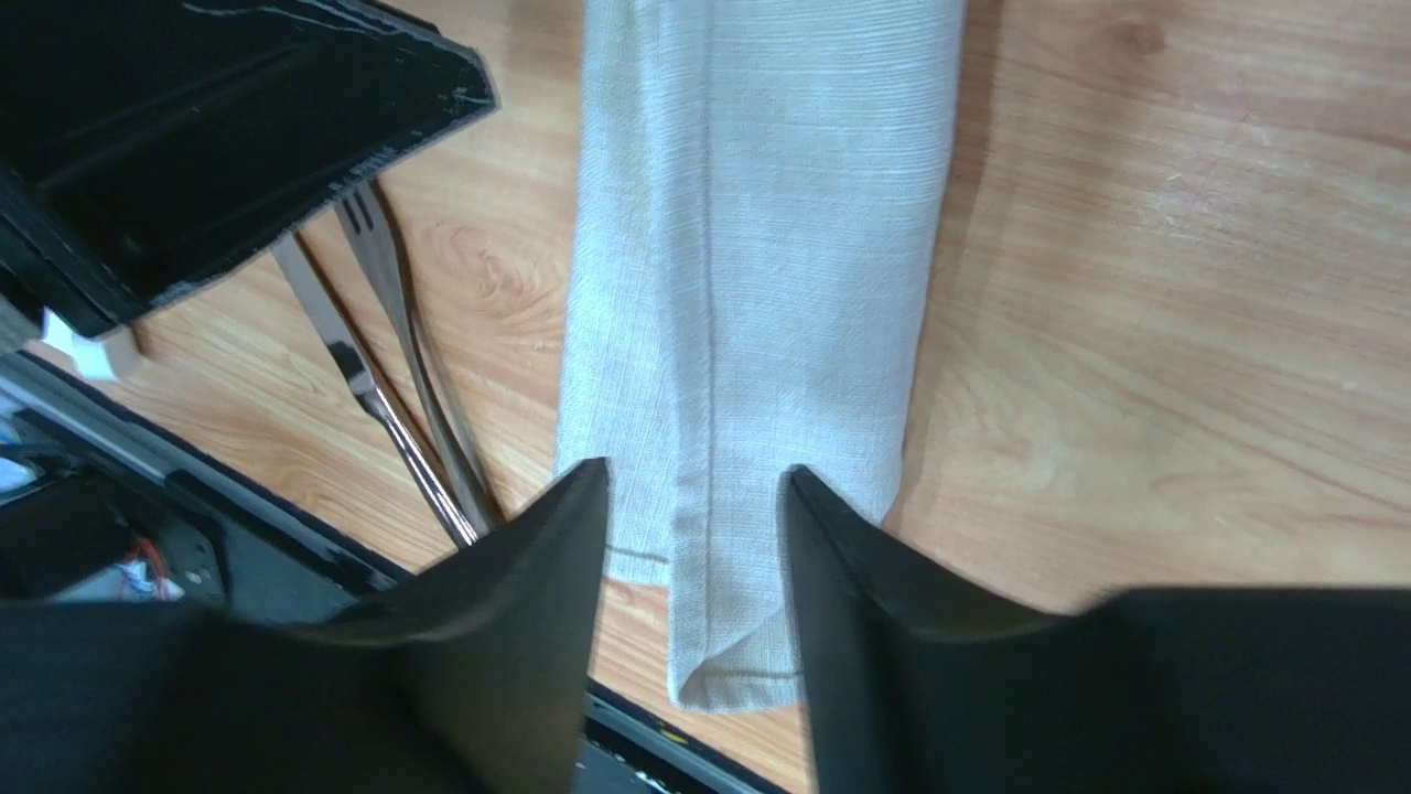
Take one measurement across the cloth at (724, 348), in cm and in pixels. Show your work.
True size ≈ 9.4 cm
Endpoints: (566, 338), (914, 360)
Size in pixels = √((914 − 566)² + (360 − 338)²) = 349 px
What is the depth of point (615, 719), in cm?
30.5
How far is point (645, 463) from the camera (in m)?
0.206
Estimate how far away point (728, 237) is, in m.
0.167
